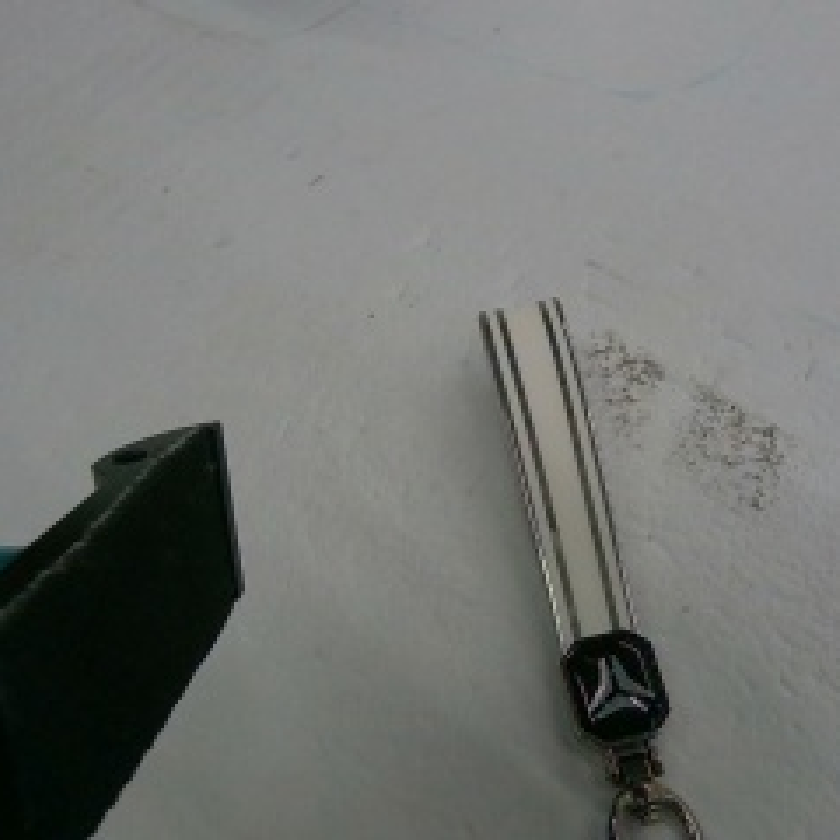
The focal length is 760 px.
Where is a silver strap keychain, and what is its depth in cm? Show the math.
Position in the image: (610, 663)
Edge pixels: (547, 587), (621, 567)
Size in pixels = sqrt((621 - 547)^2 + (587 - 567)^2) = 77 px
True size: about 1.4 cm
Depth = focal length * true size / size in pixels = 760 * 1.4 / 77 = 13.8 cm
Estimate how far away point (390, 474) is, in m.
0.161
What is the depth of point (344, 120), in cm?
22.6
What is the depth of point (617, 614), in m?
0.133
